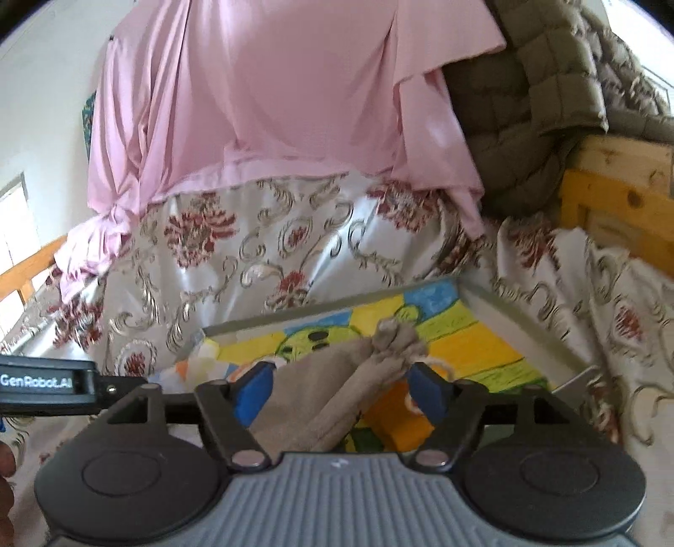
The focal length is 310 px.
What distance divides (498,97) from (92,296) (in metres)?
0.874

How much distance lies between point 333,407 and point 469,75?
24.46 inches

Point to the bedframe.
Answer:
(611, 198)

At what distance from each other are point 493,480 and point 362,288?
381 millimetres

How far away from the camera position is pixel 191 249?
49.1 cm

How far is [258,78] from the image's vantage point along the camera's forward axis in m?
0.696

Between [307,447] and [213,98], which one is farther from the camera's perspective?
[213,98]

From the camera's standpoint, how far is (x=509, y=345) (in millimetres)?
268

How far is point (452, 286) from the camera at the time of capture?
39.3 cm

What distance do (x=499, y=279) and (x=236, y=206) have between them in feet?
1.495

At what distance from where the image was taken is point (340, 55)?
2.253 feet

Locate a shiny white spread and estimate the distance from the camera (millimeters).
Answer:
(320, 219), 468 millimeters

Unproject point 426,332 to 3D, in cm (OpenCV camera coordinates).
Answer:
(9.6, 4.4, 34.0)

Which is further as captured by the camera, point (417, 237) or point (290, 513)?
point (417, 237)

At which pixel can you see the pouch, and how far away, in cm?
[337,379], 20.0 cm

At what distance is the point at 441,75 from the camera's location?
485mm

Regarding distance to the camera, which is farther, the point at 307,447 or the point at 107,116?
the point at 107,116

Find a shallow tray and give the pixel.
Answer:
(485, 301)

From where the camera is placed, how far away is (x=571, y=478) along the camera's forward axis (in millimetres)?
38

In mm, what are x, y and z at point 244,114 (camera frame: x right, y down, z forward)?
(-262, -484, 721)

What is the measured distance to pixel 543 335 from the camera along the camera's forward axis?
0.229 metres
